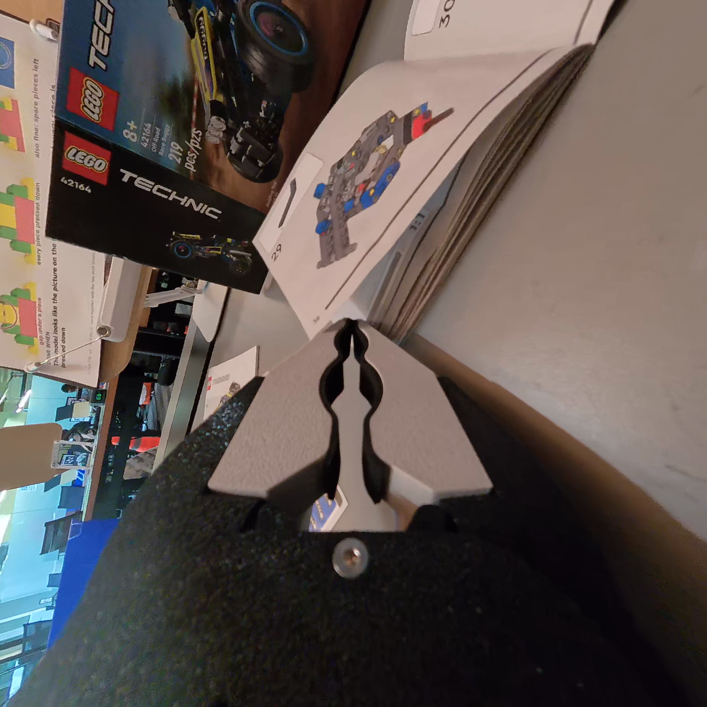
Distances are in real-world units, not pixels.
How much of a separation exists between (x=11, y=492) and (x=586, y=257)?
7090 millimetres

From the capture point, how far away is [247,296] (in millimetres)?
306

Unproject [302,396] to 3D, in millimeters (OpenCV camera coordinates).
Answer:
(-15, 13, 89)

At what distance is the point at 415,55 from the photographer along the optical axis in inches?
5.66

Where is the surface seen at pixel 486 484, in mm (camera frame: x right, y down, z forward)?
(30, 29, 66)

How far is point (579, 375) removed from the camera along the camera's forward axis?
0.277 feet

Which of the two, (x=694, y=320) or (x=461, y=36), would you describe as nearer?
(x=694, y=320)

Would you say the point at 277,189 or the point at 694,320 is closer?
the point at 694,320

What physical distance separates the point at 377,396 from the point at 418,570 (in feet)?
0.185

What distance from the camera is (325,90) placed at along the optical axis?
211 millimetres

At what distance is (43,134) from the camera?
0.238 meters

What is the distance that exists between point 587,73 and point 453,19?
0.228ft

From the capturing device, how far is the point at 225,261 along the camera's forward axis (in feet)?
0.789

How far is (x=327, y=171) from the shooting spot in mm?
147

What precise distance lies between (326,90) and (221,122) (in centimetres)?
7.9

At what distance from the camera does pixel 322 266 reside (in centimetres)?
12.9

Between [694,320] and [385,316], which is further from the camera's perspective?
[385,316]
